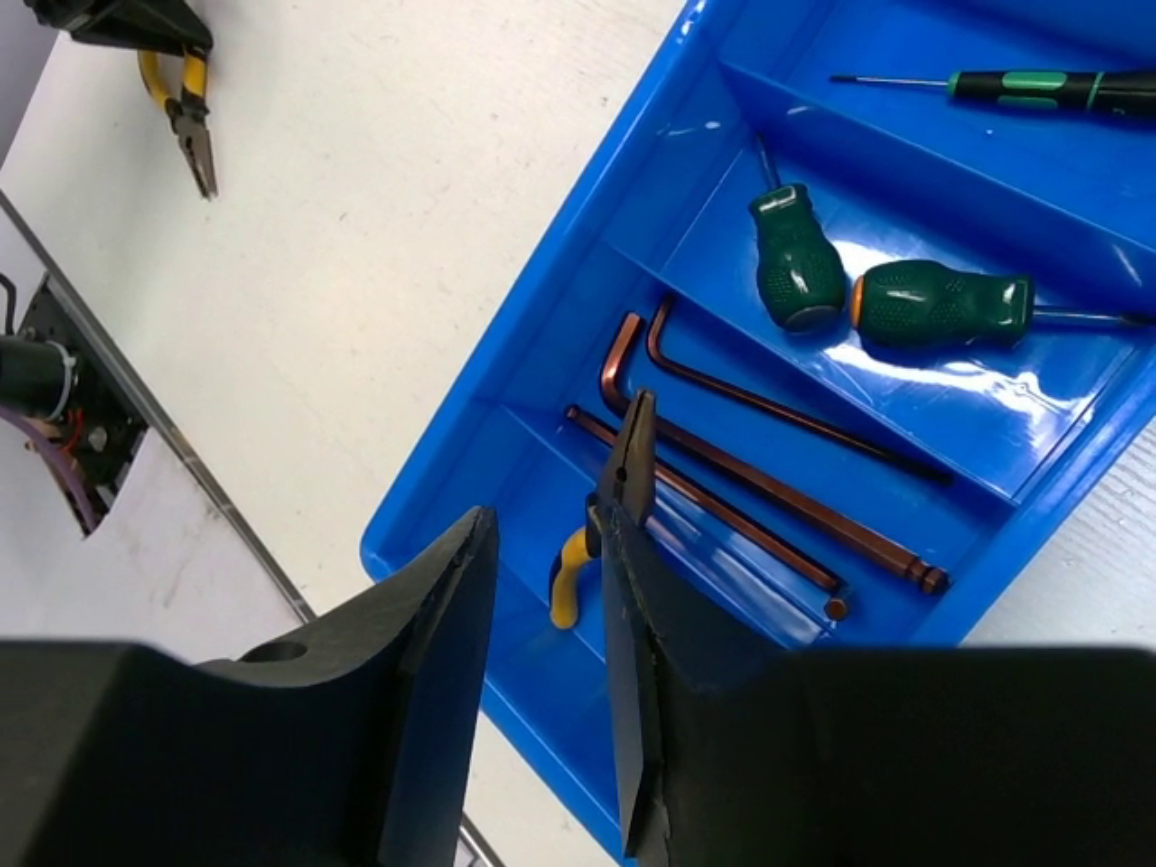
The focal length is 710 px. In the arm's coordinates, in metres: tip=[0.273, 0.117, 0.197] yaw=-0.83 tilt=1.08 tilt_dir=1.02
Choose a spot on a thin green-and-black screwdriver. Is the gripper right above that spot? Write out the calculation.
Thin green-and-black screwdriver: pixel (1126, 94)
Spot straight below the gripper: (752, 529)
Offset right in the picture ≈ 0.138 m
Offset up in the picture ≈ 0.151 m
Picture right, in the arm's axes = (cos(yaw), sin(yaw)) = (cos(-0.83), sin(-0.83)) = (0.675, -0.738)
Picture up, in the arm's axes = (-sin(yaw), cos(yaw)) = (0.738, 0.675)
Move = offset right × picture right + offset up × picture up = 0.138 × (0.675, -0.738) + 0.151 × (0.738, 0.675) = (0.205, 0.000) m
Goal = tip + move = (0.273, 0.117) + (0.205, 0.000) = (0.478, 0.117) m
Length of the move = √(0.205² + 0.000²) = 0.205 m
Lined up (within 0.02 m)? 0.205 ≥ 0.02, so no
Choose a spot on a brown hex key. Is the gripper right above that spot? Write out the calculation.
Brown hex key: pixel (869, 542)
Spot straight below the gripper: (752, 529)
Offset right in the picture ≈ 0.049 m
Offset up in the picture ≈ -0.006 m
Picture right, in the arm's axes = (cos(yaw), sin(yaw)) = (cos(-0.83), sin(-0.83)) = (0.675, -0.738)
Picture up, in the arm's axes = (-sin(yaw), cos(yaw)) = (0.738, 0.675)
Move = offset right × picture right + offset up × picture up = 0.049 × (0.675, -0.738) + (-0.006) × (0.738, 0.675) = (0.029, -0.040) m
Goal = tip + move = (0.273, 0.117) + (0.029, -0.040) = (0.302, 0.077) m
Length of the move = √(0.029² + (-0.040)²) = 0.049 m
Lined up (within 0.02 m)? 0.049 ≥ 0.02, so no
